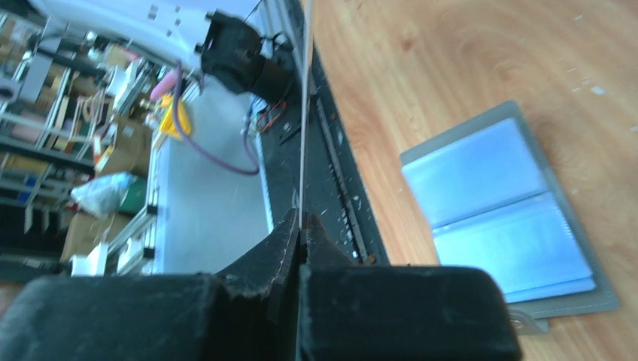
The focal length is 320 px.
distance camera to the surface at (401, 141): 0.349 metres
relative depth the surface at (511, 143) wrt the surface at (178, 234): -0.424 metres
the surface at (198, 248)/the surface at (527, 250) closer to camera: the surface at (527, 250)
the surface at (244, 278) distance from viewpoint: 0.072 metres
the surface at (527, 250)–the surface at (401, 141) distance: 0.161 metres
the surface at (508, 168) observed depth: 0.243 metres
